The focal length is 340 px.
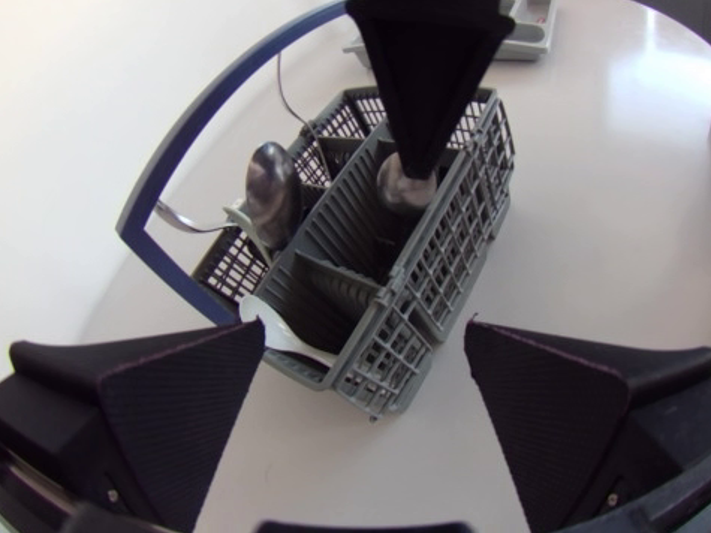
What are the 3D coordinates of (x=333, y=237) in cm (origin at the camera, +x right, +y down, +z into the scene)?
(-1.5, -1.9, 22.6)

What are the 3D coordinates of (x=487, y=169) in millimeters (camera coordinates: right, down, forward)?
(90, -65, 212)

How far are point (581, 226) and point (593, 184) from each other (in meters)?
0.052

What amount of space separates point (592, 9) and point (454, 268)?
26.01 inches

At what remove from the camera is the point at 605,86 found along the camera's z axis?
0.297 meters

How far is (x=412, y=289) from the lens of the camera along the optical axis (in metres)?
0.175

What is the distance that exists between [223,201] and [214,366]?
1.610 feet

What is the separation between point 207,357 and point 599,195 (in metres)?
0.318

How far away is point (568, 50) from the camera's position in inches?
14.13

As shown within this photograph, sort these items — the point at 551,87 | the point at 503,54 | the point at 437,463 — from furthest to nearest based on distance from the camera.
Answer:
the point at 503,54, the point at 551,87, the point at 437,463

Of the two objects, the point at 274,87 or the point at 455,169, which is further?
the point at 274,87

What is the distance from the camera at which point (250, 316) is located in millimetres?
185

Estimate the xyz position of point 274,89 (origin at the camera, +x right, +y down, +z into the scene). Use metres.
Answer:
(-0.195, -0.417, 0.710)

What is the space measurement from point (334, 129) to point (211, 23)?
598 mm

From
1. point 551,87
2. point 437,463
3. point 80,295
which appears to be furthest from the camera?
point 80,295

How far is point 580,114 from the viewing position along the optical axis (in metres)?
0.296

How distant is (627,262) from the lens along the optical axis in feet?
0.677

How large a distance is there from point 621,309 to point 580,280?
0.042m

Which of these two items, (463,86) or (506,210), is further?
(506,210)

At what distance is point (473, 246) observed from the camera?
0.229 metres

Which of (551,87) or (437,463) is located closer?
(437,463)

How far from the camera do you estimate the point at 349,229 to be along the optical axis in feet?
0.767

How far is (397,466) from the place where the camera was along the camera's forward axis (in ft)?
0.705
